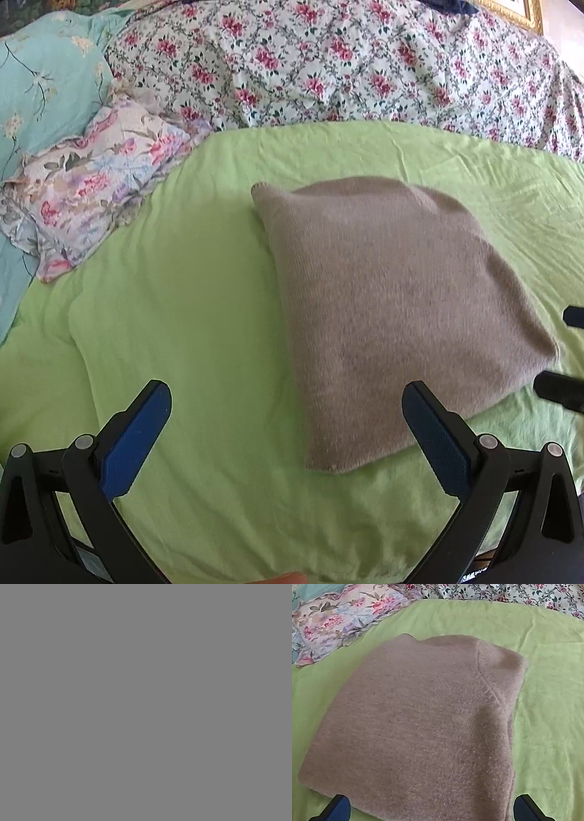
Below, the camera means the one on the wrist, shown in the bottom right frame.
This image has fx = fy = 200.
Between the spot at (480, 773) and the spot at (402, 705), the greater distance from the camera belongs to the spot at (402, 705).
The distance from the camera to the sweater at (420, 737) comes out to 7 in.
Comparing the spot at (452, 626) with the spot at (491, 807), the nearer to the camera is the spot at (491, 807).
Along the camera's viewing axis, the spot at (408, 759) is 7 in out.
